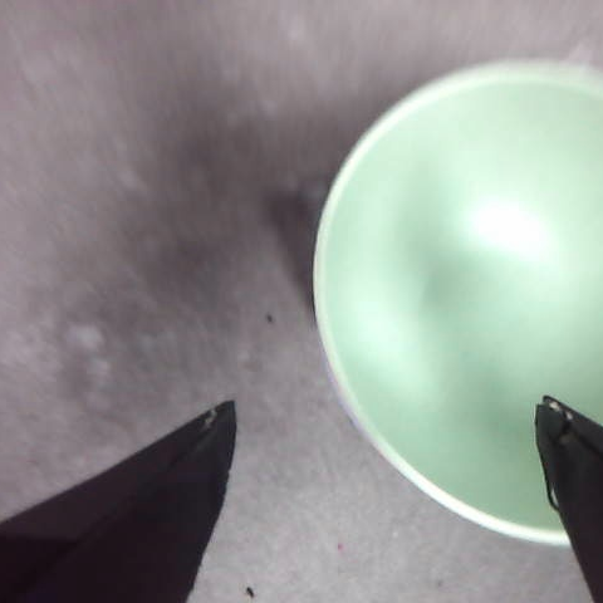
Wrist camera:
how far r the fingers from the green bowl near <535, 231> 16.6 cm.
